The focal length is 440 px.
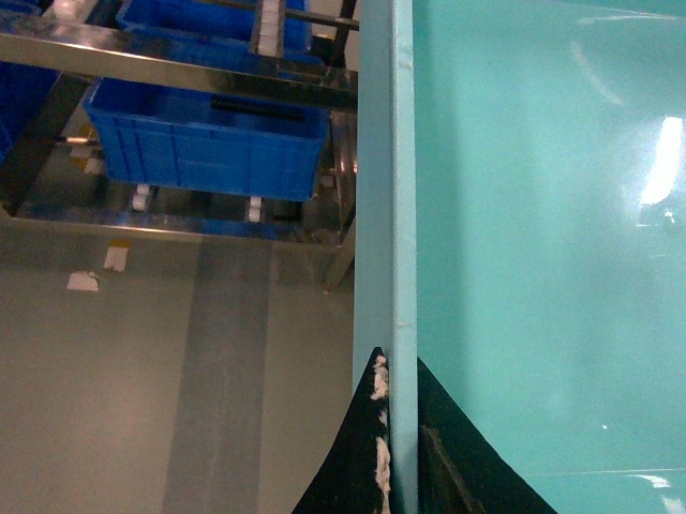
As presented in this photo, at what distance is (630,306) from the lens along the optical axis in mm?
194

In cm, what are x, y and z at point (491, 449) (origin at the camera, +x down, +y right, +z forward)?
(2.9, 2.2, 6.8)

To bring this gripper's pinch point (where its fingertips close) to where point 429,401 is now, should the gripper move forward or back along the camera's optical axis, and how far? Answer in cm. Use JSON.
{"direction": "back", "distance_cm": 2.5}

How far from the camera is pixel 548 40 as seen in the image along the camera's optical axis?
20.8cm

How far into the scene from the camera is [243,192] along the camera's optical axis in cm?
87.6

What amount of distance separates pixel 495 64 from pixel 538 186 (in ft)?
0.20

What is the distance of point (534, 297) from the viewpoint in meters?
0.18

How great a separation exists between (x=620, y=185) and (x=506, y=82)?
7.2 cm

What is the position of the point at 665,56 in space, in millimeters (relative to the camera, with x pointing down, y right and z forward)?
(-104, 155, 217)

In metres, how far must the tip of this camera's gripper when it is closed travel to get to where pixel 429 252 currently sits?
0.09

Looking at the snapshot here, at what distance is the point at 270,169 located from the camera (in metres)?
0.84

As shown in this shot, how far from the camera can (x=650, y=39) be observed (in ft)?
0.71

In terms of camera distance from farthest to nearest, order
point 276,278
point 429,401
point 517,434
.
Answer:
point 276,278, point 517,434, point 429,401

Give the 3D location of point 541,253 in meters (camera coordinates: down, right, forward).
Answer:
(-0.005, 0.083, 0.191)

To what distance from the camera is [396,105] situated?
7.7 cm

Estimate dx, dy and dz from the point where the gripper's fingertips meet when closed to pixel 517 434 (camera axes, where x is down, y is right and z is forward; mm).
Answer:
(44, 55, 69)

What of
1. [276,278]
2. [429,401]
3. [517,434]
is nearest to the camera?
[429,401]

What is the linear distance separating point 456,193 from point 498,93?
5.4 cm

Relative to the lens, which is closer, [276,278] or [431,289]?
[431,289]

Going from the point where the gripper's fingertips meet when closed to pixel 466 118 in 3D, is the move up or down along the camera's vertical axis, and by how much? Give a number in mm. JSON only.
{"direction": "up", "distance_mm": 89}

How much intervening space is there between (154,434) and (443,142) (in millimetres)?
878

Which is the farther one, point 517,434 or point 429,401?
point 517,434

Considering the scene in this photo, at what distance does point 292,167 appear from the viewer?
840 millimetres

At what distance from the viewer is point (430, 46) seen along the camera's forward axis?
19.7 centimetres

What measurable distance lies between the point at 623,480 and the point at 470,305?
9.2 cm

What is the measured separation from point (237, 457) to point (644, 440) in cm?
81.7

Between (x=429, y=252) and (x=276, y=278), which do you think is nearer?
(x=429, y=252)
